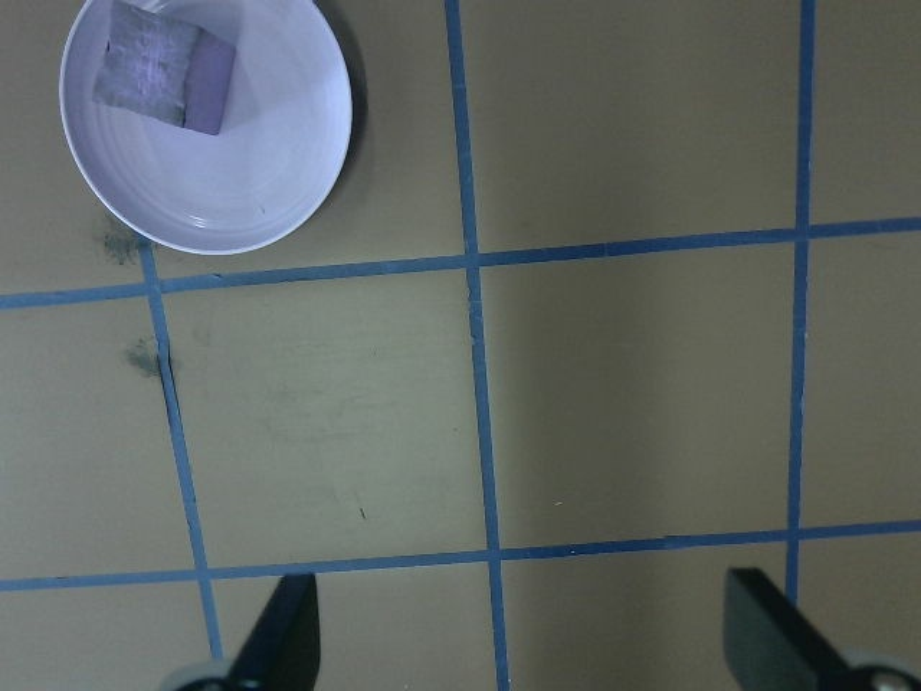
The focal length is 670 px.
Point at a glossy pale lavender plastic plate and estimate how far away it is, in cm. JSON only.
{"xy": [228, 193], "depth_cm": 48.0}
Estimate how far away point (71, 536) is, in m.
0.541
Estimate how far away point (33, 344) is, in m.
0.507
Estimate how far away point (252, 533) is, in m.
0.538
